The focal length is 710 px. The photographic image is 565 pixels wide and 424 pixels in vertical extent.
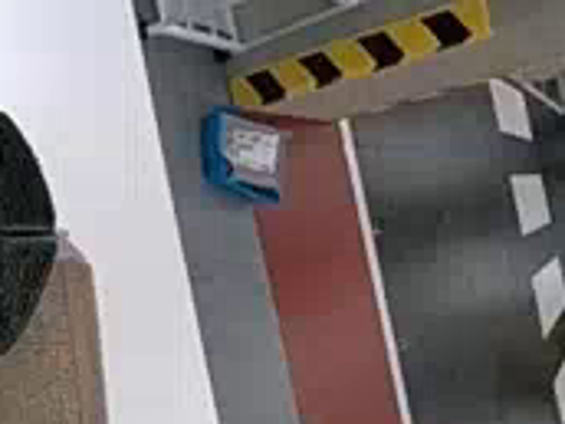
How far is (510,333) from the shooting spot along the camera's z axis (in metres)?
5.164

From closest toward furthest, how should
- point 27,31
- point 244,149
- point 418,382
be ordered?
point 27,31 < point 244,149 < point 418,382

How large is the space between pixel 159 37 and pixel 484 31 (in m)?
0.866

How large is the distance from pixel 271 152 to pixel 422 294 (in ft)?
5.595

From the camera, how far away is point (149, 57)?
6.163 feet

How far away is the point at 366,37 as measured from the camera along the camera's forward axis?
6.532ft

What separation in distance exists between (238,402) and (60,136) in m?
1.595

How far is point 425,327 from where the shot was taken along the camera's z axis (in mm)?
3434

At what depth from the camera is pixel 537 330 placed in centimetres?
602.8

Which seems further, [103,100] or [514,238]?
[514,238]

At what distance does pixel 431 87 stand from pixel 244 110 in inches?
27.89

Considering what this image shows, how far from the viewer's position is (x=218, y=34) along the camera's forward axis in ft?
6.787

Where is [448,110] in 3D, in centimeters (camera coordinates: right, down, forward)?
(112.5, -68.8, 482.4)

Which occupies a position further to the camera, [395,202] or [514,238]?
[514,238]

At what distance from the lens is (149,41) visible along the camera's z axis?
189.1cm

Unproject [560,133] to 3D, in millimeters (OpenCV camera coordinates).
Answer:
(4063, -1151, 10366)

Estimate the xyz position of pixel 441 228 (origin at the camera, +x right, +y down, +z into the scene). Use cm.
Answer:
(91.5, 9.6, 407.4)

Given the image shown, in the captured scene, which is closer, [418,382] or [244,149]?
[244,149]

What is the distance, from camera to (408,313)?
327.6 centimetres

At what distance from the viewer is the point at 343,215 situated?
282.9cm

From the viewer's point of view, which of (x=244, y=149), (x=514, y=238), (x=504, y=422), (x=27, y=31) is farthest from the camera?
(x=514, y=238)

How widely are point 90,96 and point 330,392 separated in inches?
82.10

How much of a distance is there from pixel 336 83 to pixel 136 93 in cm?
180.8
